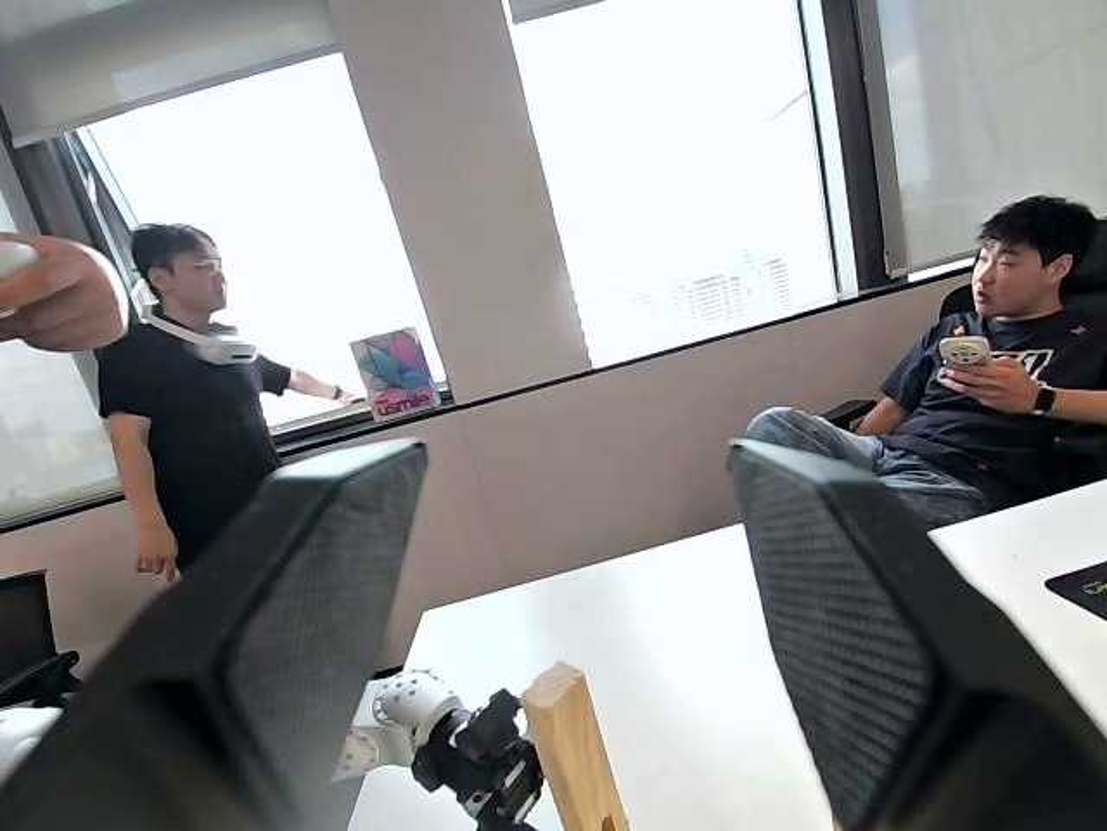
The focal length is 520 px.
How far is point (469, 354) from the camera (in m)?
1.82
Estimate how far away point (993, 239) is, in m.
1.21
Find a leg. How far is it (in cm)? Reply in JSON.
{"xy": [793, 428], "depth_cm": 130.6}
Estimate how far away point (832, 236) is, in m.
1.99
